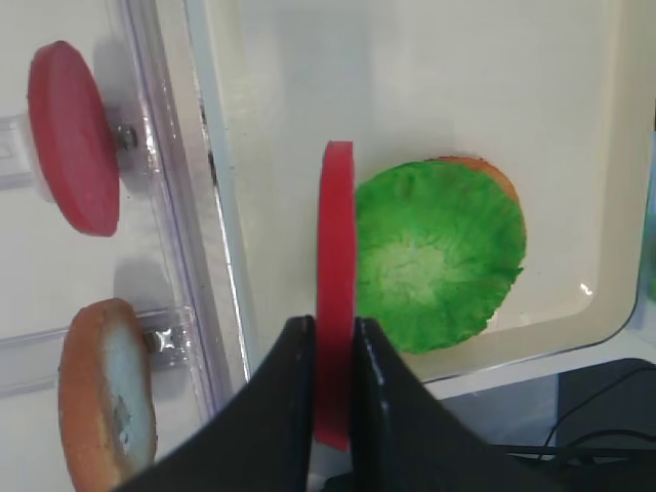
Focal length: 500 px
What's the distance from my viewpoint to the surface at (x=164, y=274) in cm? Answer in a sentence.
Answer:
The z-distance from the camera to the surface at (x=164, y=274) is 28.2 centimetres.
Please tell me the depth of the slice seen at (x=334, y=286) as seen from the camera. Give it in cm. Answer in a sentence.
Answer:
The picture puts the slice seen at (x=334, y=286) at a depth of 10.5 centimetres.
